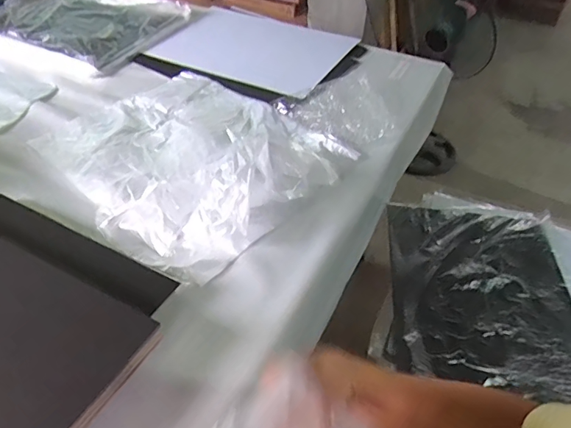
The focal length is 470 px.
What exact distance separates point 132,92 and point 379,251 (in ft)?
2.84

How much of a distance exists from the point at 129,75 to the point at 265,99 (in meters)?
0.34

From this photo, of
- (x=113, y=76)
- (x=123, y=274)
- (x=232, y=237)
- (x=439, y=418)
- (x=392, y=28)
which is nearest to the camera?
(x=439, y=418)

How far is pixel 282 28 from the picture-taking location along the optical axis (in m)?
1.39

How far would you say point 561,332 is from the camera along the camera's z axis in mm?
914

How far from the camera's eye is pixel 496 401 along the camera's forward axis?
1.270 feet

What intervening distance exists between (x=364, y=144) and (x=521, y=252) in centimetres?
44.7

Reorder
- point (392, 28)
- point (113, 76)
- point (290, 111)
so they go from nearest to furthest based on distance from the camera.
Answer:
point (290, 111)
point (113, 76)
point (392, 28)

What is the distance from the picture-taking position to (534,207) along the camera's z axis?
2222 mm

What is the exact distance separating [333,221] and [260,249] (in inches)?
5.71

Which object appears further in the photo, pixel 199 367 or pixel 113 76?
pixel 113 76

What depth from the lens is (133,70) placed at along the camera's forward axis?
1.12 meters

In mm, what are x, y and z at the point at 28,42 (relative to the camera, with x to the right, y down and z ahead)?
(-633, -423, 1149)

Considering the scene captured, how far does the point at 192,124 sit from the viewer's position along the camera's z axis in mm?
946

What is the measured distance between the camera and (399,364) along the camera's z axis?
33.85 inches

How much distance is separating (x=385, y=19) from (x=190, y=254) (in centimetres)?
196.9

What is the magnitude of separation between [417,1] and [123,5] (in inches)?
62.99

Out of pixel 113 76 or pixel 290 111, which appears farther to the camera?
pixel 113 76

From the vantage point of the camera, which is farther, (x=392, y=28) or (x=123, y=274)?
(x=392, y=28)

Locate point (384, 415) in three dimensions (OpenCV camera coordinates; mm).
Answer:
(79, 161, 371)

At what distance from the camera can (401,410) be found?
1.223 ft

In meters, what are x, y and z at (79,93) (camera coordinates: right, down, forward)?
(-0.461, -0.269, 1.045)

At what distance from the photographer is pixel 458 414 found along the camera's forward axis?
376mm
